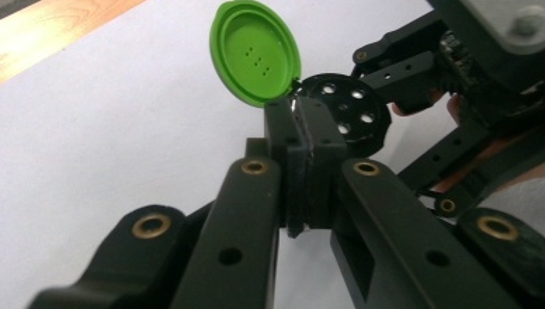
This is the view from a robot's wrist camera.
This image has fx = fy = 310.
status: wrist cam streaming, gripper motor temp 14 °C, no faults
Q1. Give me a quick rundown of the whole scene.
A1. A black gripper reaches in from the bottom over a white surface, with its jaws together near a round black part with holes. A round green piece with small holes sits just beyond it. More black mechanical linkage comes in from the right with part of a hand visible behind it, and a bit of wood shows at the top left.

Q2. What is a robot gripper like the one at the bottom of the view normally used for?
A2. It's used to grasp, hold and move objects.

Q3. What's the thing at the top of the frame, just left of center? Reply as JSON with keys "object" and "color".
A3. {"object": "round lid", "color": "green"}

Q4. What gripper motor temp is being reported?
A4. The gripper motor temp is reported as 14 °C.

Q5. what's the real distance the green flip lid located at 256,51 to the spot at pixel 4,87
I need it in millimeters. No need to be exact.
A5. ~225 mm

